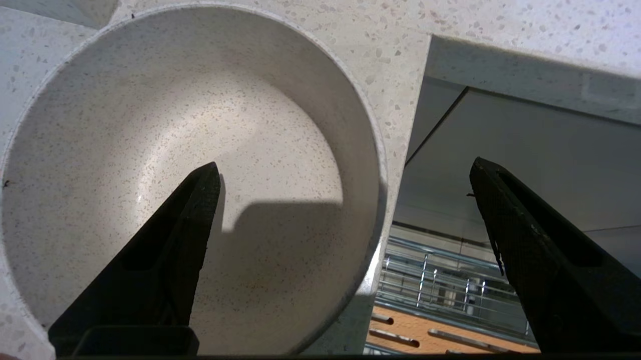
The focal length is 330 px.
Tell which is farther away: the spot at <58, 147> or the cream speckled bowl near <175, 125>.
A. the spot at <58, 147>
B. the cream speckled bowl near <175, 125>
B
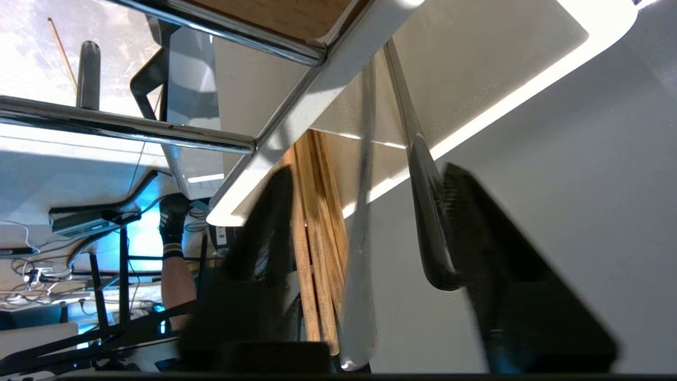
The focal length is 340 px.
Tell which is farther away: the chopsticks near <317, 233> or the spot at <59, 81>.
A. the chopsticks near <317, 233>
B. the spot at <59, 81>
B
